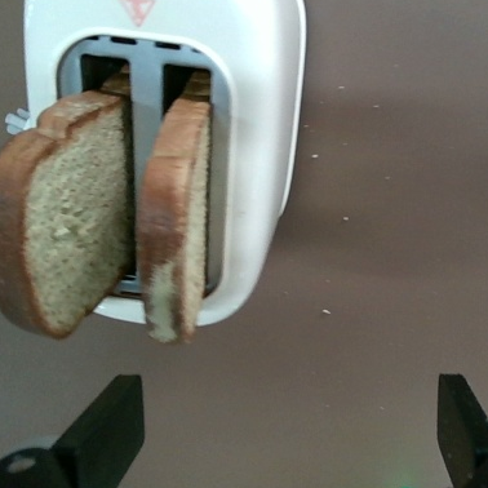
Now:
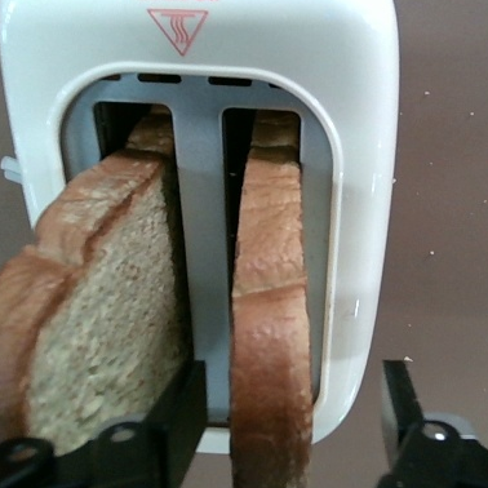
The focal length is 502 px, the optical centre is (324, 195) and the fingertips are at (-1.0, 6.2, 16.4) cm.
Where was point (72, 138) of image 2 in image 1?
[65, 77]
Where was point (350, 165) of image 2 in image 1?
[242, 105]
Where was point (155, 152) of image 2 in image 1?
[119, 93]
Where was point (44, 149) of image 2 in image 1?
[46, 83]
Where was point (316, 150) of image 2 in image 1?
[220, 94]
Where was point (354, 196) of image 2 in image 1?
[244, 127]
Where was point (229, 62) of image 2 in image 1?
[167, 32]
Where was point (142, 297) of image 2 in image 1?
[101, 182]
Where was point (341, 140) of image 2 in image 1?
[236, 87]
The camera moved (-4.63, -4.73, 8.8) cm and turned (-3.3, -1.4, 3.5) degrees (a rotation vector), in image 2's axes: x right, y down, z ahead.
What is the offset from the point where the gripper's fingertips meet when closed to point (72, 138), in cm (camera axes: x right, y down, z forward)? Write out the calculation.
Match in image 1: (65, 77)
Lens distortion: small
Without the rotation = (65, 77) rotated by (3.3, 1.4, -3.5) degrees = (69, 64)
Disparity in y = 64 - 138 = -74 px
Pixels from centre = 64 - 195 = -131 px
Depth = (focal length × move down - pixels from centre × move ahead) / disparity = (502 × (-4.73) - (-131) × 8.8) / (-74) = (-2374.46 - (-1152.8)) / (-74) = -1221.66 / (-74) = 16.5 cm
Right of the camera = (x - centre x) × depth / focal length = (72 - 324) × 16.5 / 502 = -8.3 cm
Down from the camera = (y - centre y) × depth / focal length = (138 - 195) × 16.5 / 502 = -1.9 cm
From the fingertips = (right, down, depth) - fingertips = (-8.3, -1.9, 16.5) - (-1.0, 6.2, 16.4) = (-7.3, -8.1, 0.1) cm
If I closed now, would that point be between the fingertips? no
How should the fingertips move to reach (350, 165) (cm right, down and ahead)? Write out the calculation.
Match in image 1: (242, 105)
Lens distortion: small
Without the rotation = (242, 105) rotated by (3.3, 1.4, -3.5) degrees = (247, 80)
Disparity in x = 247 - 350 = -103 px
Pixels from centre = 247 - 324 = -77 px
Depth = (focal length × move right - pixels from centre × move ahead) / disparity = (502 × (-4.63) - (-77) × 8.8) / (-103) = (-2324.26 - (-677.6)) / (-103) = -1646.66 / (-103) = 16.0 cm
Right of the camera = (x - centre x) × depth / focal length = (350 - 324) × 16.0 / 502 = 0.8 cm
Down from the camera = (y - centre y) × depth / focal length = (165 - 195) × 16.0 / 502 = -1.0 cm
From the fingertips = (right, down, depth) - fingertips = (0.8, -1.0, 16.0) - (-1.0, 6.2, 16.4) = (1.8, -7.2, -0.4) cm
If I closed now, would that point be between the fingertips? no
